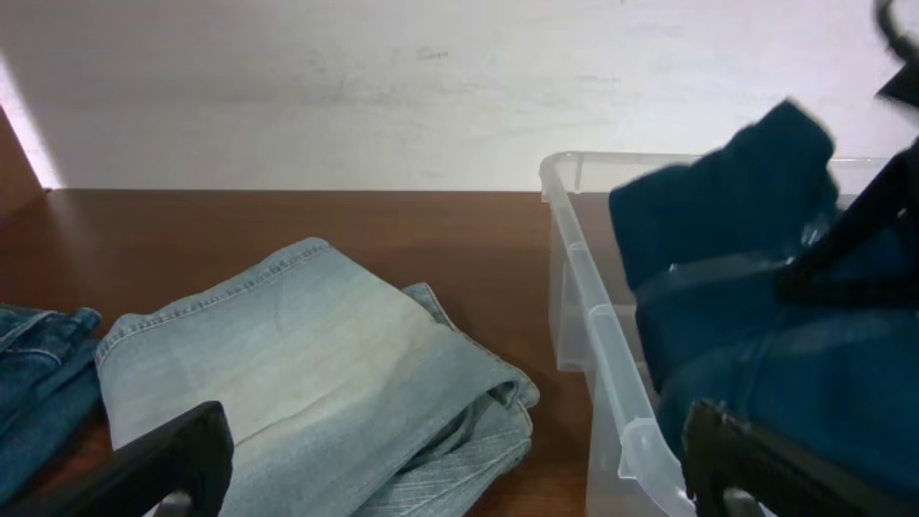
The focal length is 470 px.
[request] I'm trying to aim at the light-blue denim garment @ (381, 425) — tell me the sideways and up/down shift. Use millimetres. No need to be exact. Positive means right and down.
[reply] [-42, 114]
[request] gap between jaw tips and the dark blue garment @ (49, 382) in millimetres? No need to be exact.
[reply] 312
[request] Camera distance of the light-blue denim garment @ (381, 425) in millimetres? No need to be exact.
[reply] 245
